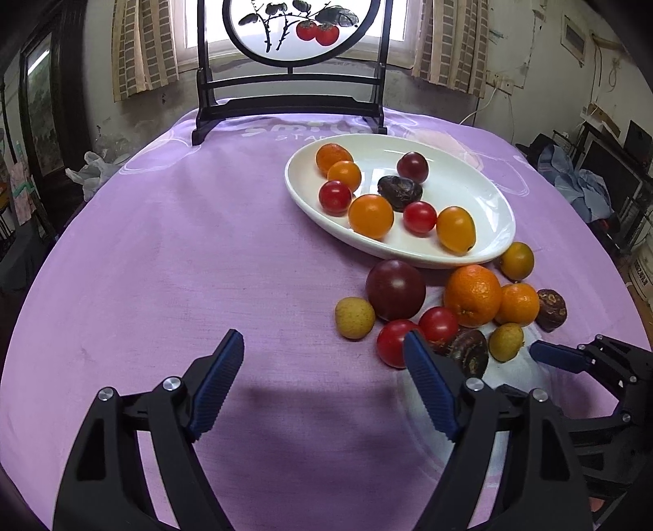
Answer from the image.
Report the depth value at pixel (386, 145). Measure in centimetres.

~32.0 centimetres.

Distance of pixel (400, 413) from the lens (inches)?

~4.9 inches.

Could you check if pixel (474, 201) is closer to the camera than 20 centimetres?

No.

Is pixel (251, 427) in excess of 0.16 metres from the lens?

No.

